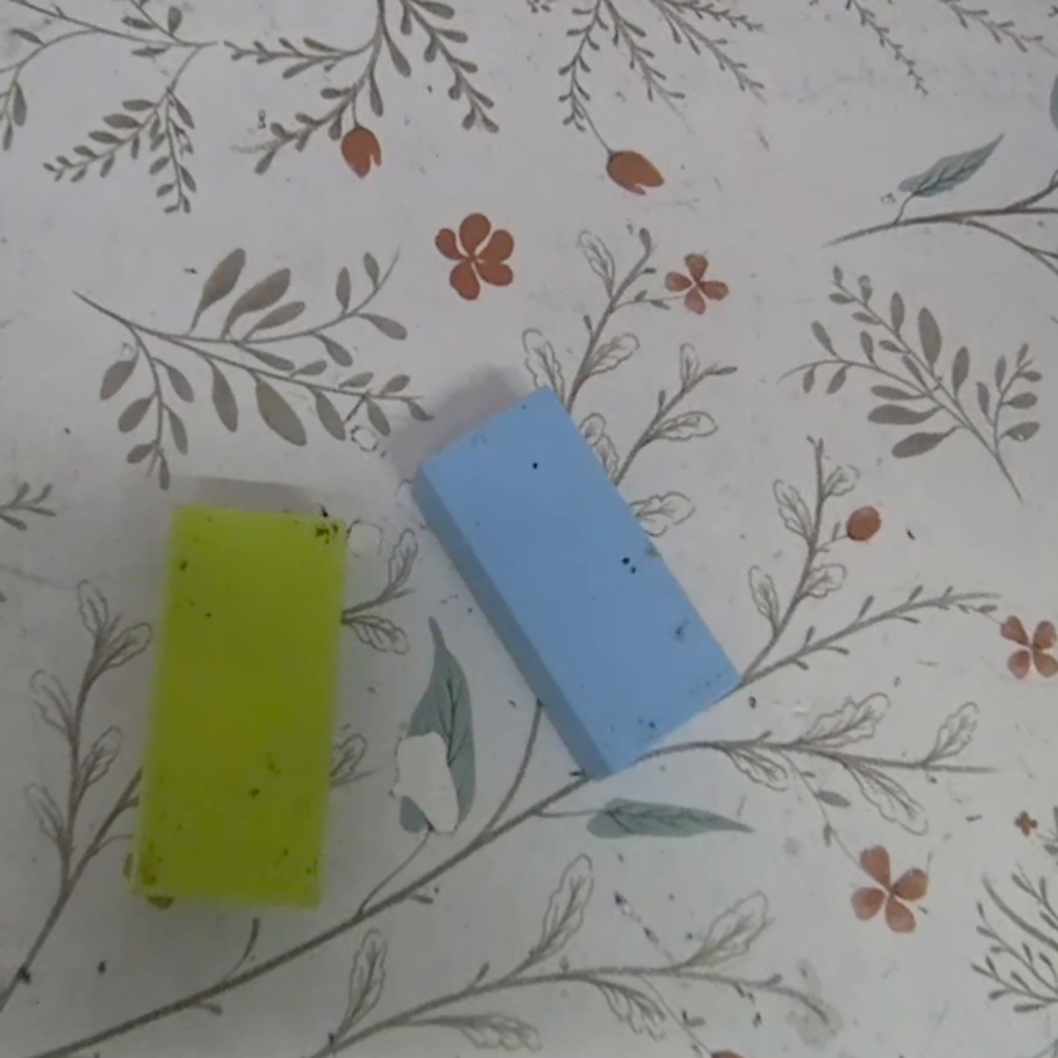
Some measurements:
Input: Sliding the green block @ (x=243, y=706) straight sideways out of the frame, which way is the shorter trip, left or right?
(A) left
(B) right
Output: A
Input: If the blue block @ (x=569, y=577) is nudged a bit to the left in the camera view, does the horizontal gap between it and the green block @ (x=243, y=706) shrink?
(A) no
(B) yes
Output: B
